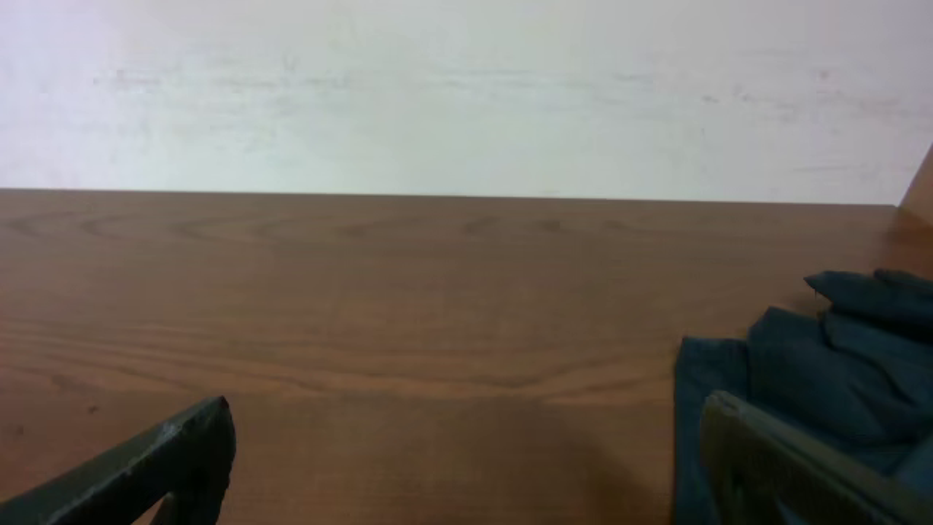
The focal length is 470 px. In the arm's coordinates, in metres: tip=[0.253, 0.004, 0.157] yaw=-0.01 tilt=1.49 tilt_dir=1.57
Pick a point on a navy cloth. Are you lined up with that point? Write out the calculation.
Navy cloth: pixel (834, 371)
Spot straight below the gripper: below the image
Error right in the image: about 0.230 m
Error up in the image: about 0.160 m
Image right, in the arm's axes = (cos(yaw), sin(yaw)) = (cos(-0.01), sin(-0.01)) = (1.000, -0.010)
Image up, in the arm's axes = (-sin(yaw), cos(yaw)) = (0.010, 1.000)
Move = error right * image right + error up * image up = 0.230 * (1.000, -0.010) + 0.160 * (0.010, 1.000) = (0.232, 0.158) m
New position = tip + move = (0.253, 0.004) + (0.232, 0.158) = (0.485, 0.162) m
Distance to move = sqrt(0.232^2 + 0.158^2) = 0.281 m
Lined up (within 0.02 m)? 0.281 >= 0.02, so no
